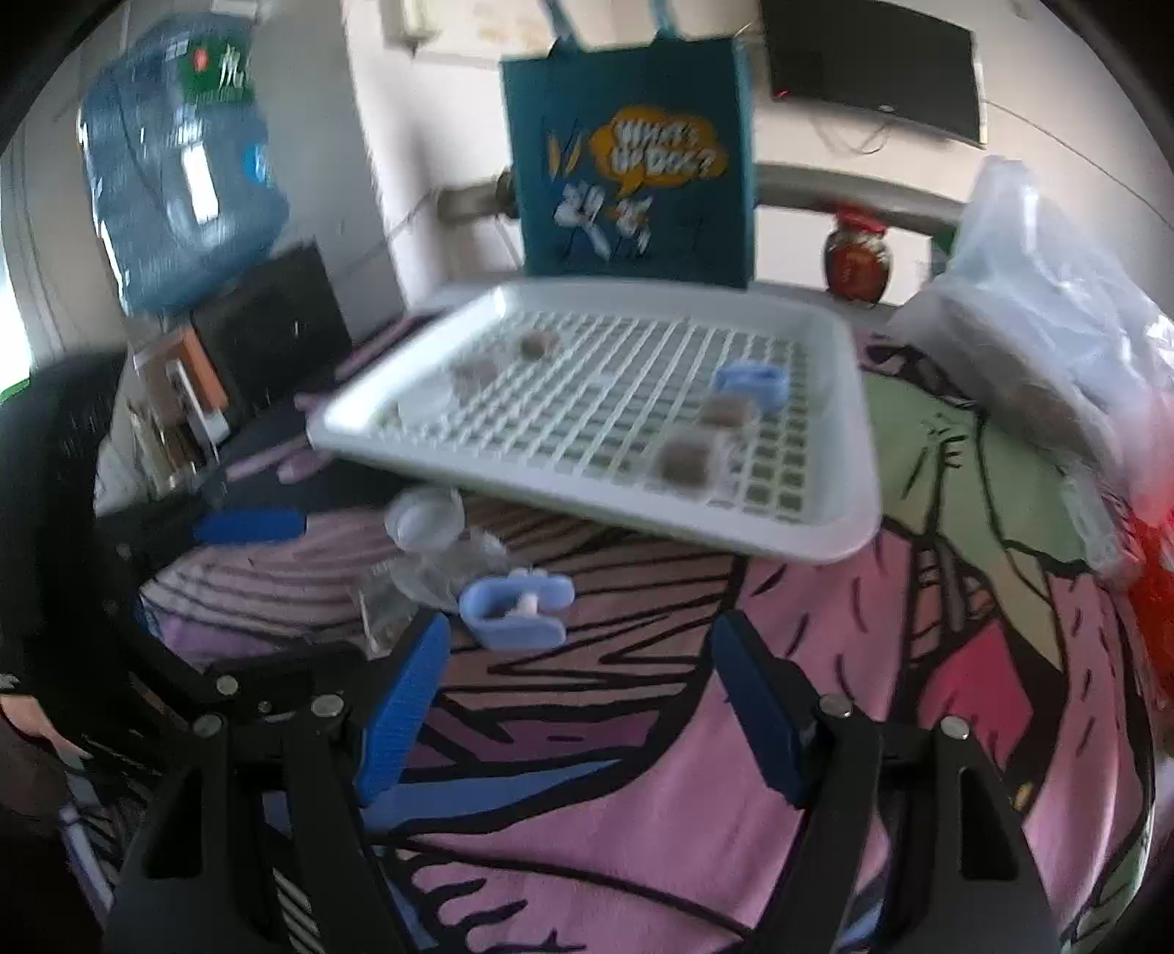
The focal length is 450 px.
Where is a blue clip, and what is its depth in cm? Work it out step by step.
Pixel: (491, 597)
Edges: (515, 574), (520, 650)
Size in the image = sqrt((520 - 515)**2 + (650 - 574)**2) = 76 px
True size ~ 2.9 cm
Depth = focal length * true size / size in the image = 450 * 2.9 / 76 = 17.2 cm
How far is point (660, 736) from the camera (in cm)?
13.5
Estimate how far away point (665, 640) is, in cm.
16.2
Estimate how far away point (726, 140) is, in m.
0.313
